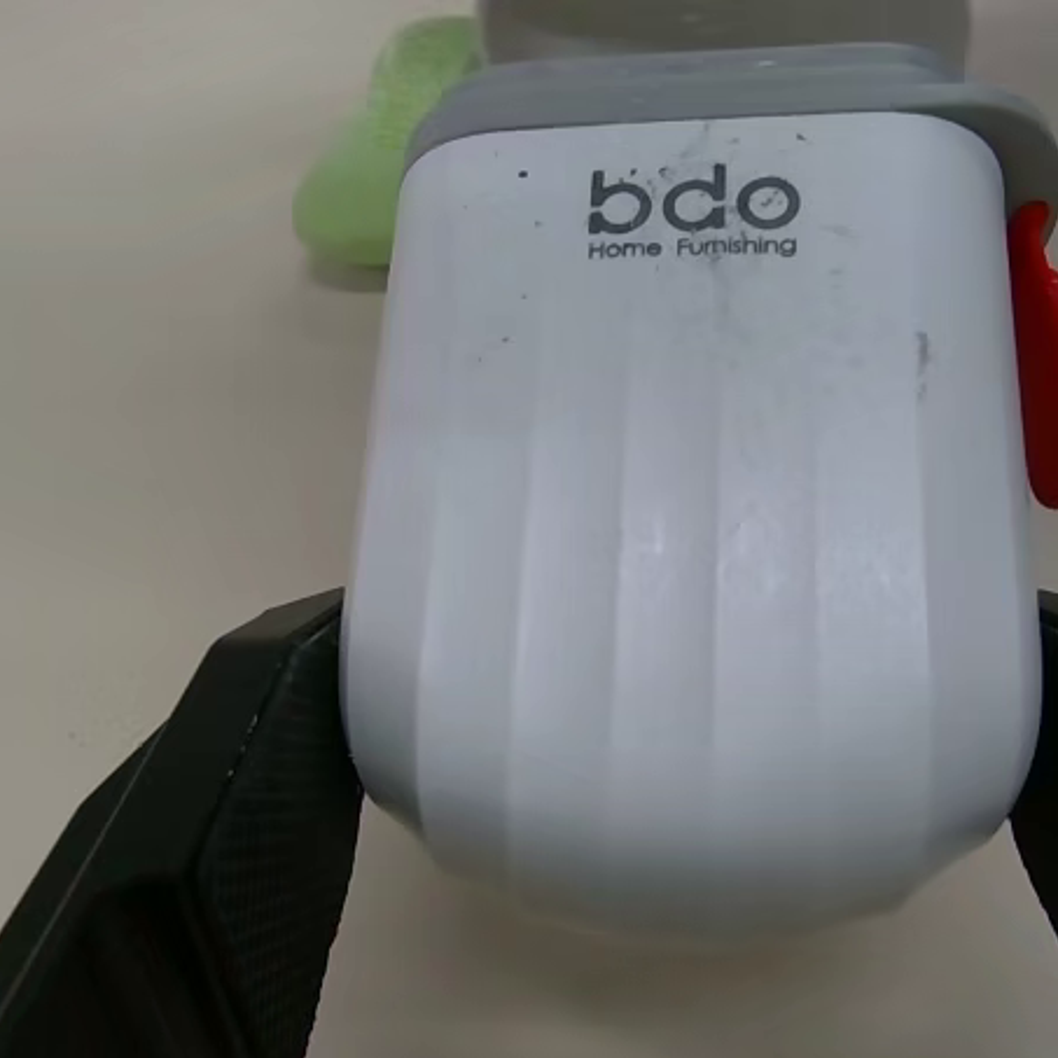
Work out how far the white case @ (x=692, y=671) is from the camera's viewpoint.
7.0 centimeters from the camera.
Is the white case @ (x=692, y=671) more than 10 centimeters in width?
no
